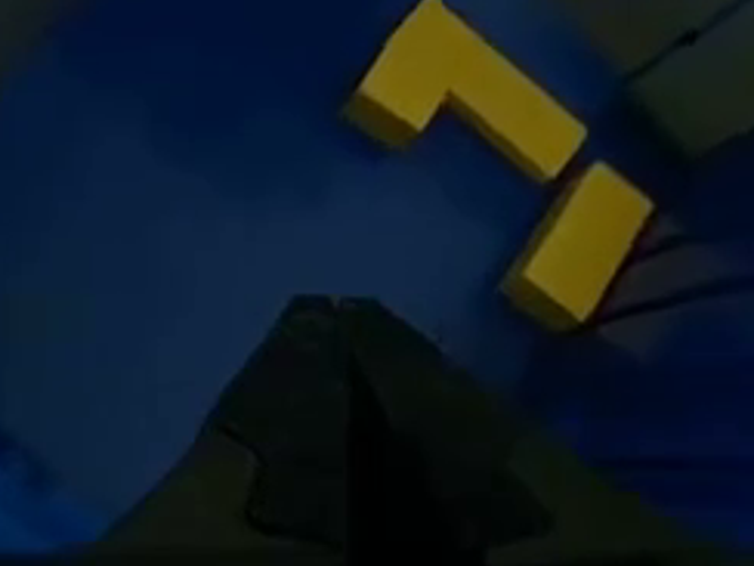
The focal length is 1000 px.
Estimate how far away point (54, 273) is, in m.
0.305
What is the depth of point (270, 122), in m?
0.330
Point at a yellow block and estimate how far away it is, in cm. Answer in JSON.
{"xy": [557, 283], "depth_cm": 31.7}
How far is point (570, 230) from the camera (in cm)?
32.3
